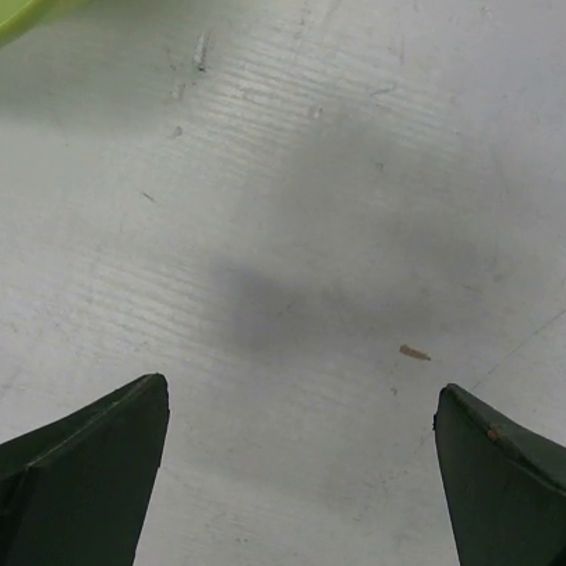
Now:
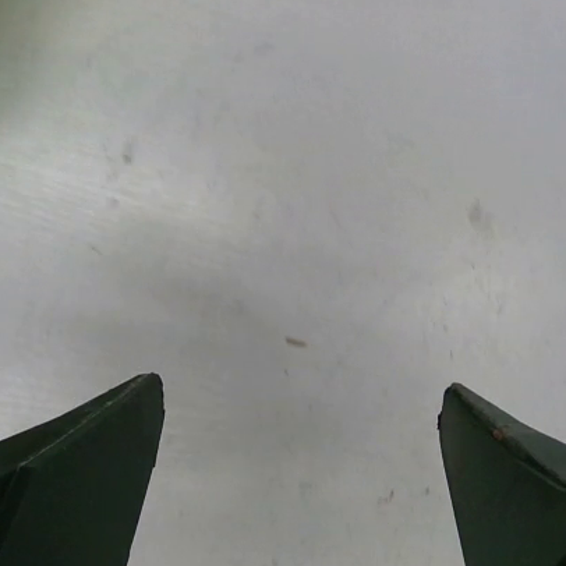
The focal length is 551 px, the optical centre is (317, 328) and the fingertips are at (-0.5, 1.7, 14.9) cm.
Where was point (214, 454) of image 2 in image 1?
[285, 480]
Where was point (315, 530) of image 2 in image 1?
out of view
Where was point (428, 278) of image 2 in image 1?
out of view
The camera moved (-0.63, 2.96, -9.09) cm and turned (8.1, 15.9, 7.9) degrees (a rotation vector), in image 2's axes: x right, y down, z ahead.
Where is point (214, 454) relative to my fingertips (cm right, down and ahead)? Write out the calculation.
In image 1: (285, 480)
Lens distortion: small
Without the rotation = (285, 480) rotated by (-8.1, -15.9, -7.9) degrees = (149, 593)
Parallax in y = 593 - 454 = 139 px
Pixels from centre = 593 - 328 = 265 px
Depth = (focal length × move down - pixels from centre × move ahead) / parallax = (551 × 2.96 - 265 × (-9.09)) / 139 = (1630.96 - (-2408.85)) / 139 = 4039.81 / 139 = 29.1 cm
Right of the camera = (x - centre x) × depth / focal length = (214 - 317) × 29.1 / 551 = -5.4 cm
Down from the camera = (y - centre y) × depth / focal length = (454 - 328) × 29.1 / 551 = 6.7 cm
Offset = (right, down, depth) - fingertips = (-5.4, 6.7, 29.1) - (-0.5, 1.7, 14.9) = (-4.9, 5.0, 14.2) cm
Between the fingers? no
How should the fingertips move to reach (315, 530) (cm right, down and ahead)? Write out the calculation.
In image 1: out of view, so can't triangulate
Depth ≈ 31.8 cm
Right of the camera = (x - centre x) × depth / focal length = (315 - 317) × 31.8 / 551 = -0.1 cm
Down from the camera = (y - centre y) × depth / focal length = (530 - 328) × 31.8 / 551 = 11.7 cm
Offset = (right, down, depth) - fingertips = (-0.1, 11.7, 31.8) - (-0.5, 1.7, 14.9) = (0.4, 10.0, 16.9) cm
Between the fingers? no
